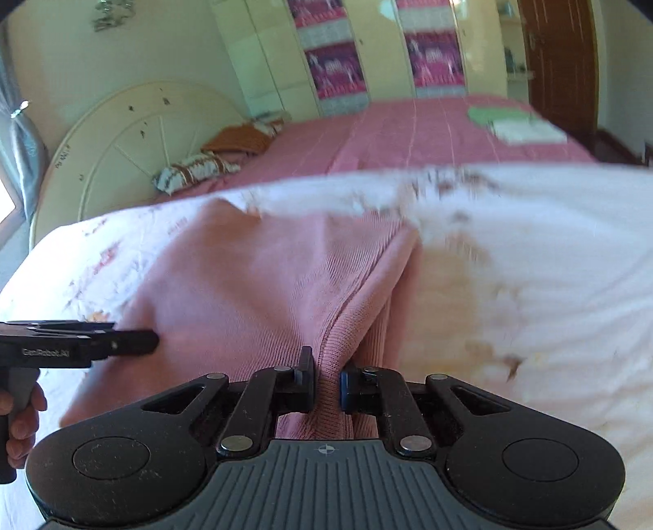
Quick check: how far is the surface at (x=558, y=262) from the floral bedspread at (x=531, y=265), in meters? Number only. 0.026
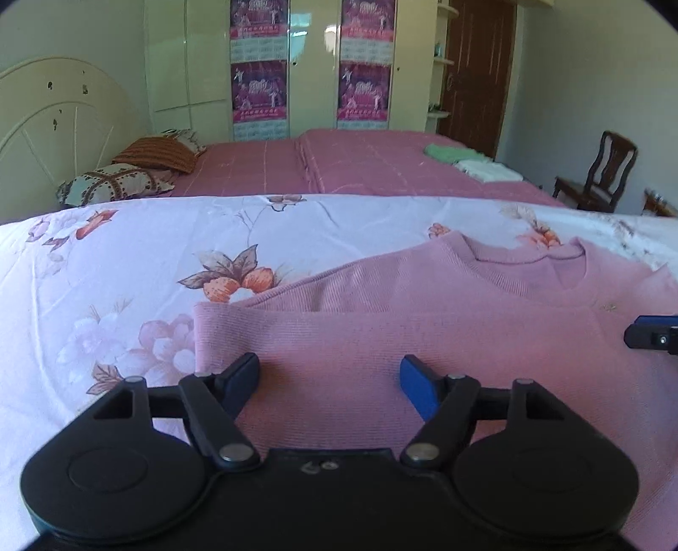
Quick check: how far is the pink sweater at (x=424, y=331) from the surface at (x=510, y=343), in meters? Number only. 0.053
